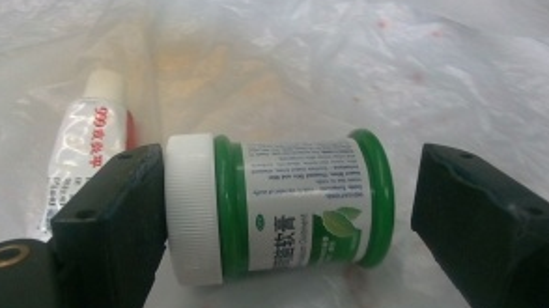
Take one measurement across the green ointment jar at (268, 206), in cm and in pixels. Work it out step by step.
Actual span ≈ 5.2 cm
Opposite edges: (167, 210), (393, 203)
Apparent span = √((393 − 167)² + (210 − 203)²) = 226 px
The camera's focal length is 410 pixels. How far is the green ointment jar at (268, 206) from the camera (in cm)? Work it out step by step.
Distance from the camera = focal length × actual span ÷ apparent span = 410 × 5.2 ÷ 226 = 9.4 cm
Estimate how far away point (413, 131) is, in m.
0.156
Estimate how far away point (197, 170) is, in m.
0.089
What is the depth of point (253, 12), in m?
0.190
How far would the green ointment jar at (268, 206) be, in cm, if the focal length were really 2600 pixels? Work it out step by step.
Distance from the camera = focal length × actual span ÷ apparent span = 2600 × 5.2 ÷ 226 = 59.8 cm
